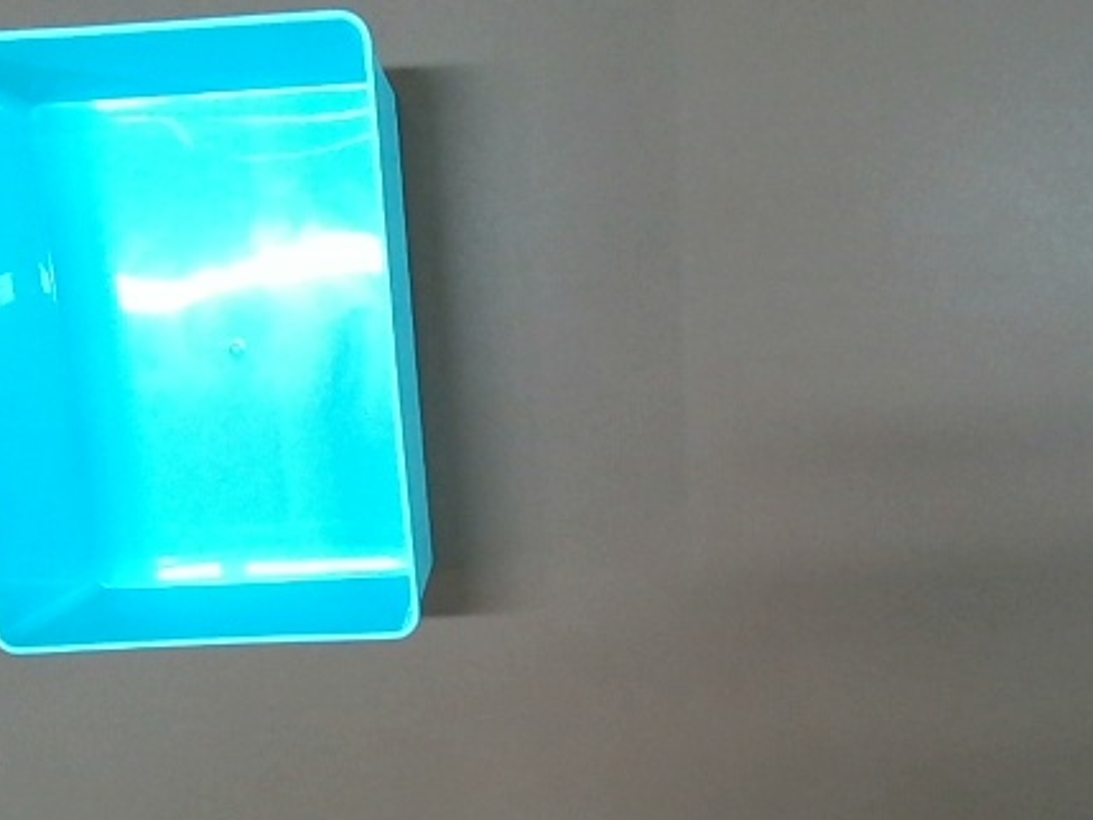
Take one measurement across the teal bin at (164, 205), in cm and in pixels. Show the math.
Physical size ≈ 32.5 cm
Edges: (139, 27), (188, 643)
Apparent size = √((188 - 139)² + (643 - 27)²) = 618 px
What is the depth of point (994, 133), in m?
0.580
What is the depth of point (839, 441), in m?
0.616
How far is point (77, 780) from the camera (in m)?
0.665
